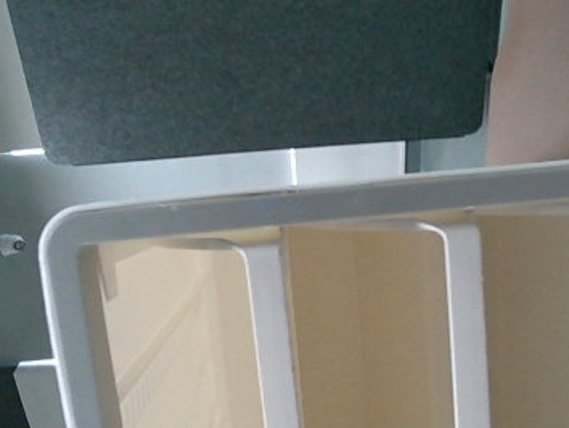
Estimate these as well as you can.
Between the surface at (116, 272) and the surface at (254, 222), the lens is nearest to the surface at (254, 222).
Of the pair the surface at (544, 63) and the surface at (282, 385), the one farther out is the surface at (544, 63).
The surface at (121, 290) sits nine inches from the camera.
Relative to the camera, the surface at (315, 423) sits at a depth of nine inches.
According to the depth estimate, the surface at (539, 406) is nine inches from the camera.
